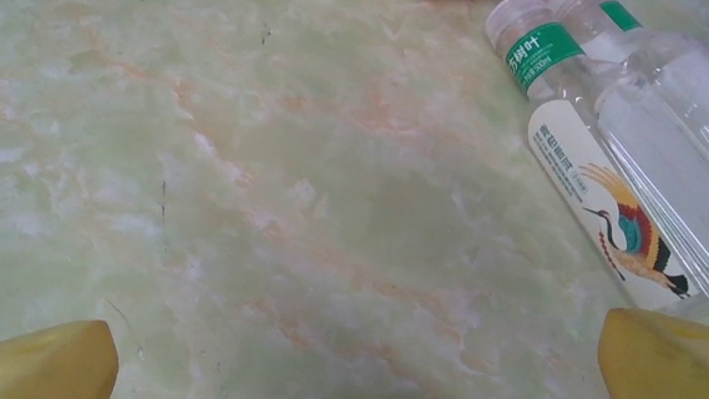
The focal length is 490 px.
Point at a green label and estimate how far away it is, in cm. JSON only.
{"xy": [547, 45], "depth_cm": 28.7}
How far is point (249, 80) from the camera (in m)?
0.29
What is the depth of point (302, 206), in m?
0.25
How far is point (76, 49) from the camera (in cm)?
27.1
